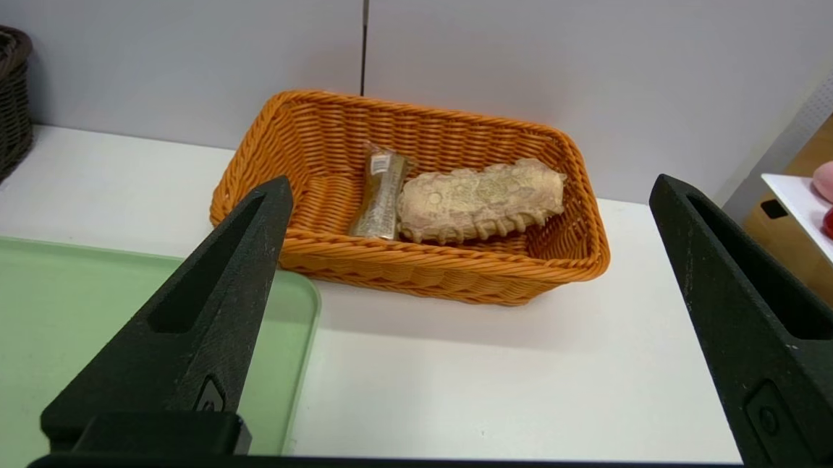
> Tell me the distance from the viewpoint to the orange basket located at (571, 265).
Its depth is about 33.5cm.
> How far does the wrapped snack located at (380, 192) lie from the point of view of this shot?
The depth is 41.4cm.
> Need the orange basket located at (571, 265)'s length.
It's 29.6cm long.
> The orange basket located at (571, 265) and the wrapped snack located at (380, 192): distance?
Straight line: 17.3cm.
